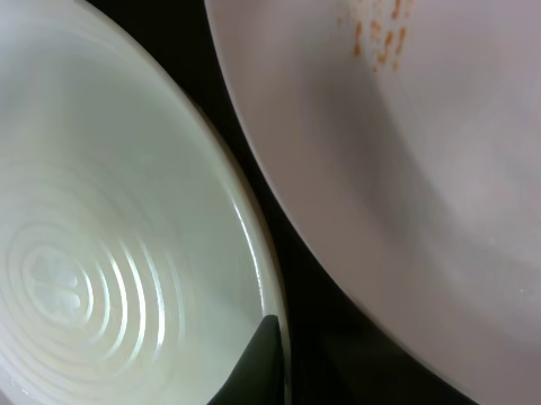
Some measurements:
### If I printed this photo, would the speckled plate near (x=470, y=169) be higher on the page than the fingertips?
Yes.

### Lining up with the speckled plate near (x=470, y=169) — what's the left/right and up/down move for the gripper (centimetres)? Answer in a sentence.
Shift it 4.0 centimeters right and 4.5 centimeters up.

